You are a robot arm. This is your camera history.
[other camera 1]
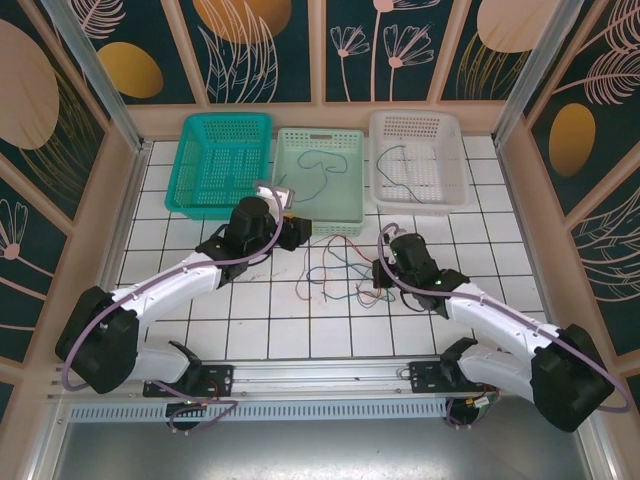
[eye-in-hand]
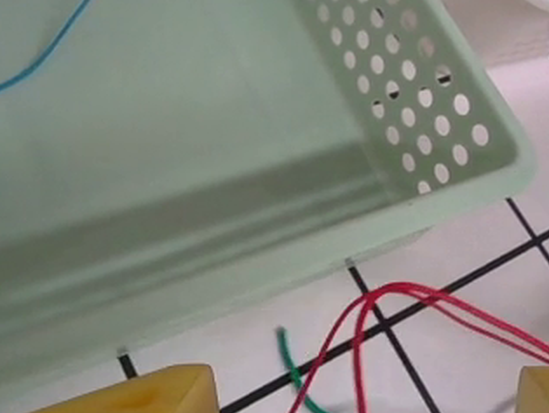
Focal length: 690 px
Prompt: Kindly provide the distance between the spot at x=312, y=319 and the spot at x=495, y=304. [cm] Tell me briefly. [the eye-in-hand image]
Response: Around 9.0 cm, point to point.

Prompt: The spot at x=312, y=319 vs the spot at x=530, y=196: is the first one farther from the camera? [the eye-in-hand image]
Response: no

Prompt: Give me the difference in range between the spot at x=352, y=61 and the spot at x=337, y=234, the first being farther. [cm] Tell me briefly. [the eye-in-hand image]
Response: It's 11.5 cm deeper.

